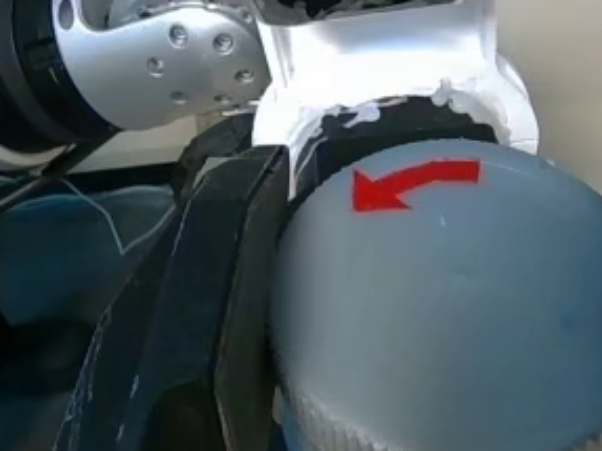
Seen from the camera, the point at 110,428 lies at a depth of 8.2 centimeters.
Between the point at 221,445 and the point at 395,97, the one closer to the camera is the point at 221,445.
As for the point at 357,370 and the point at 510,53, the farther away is the point at 510,53.
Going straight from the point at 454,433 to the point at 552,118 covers 35.5 centimeters.
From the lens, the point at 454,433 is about 9.4 centimeters away.
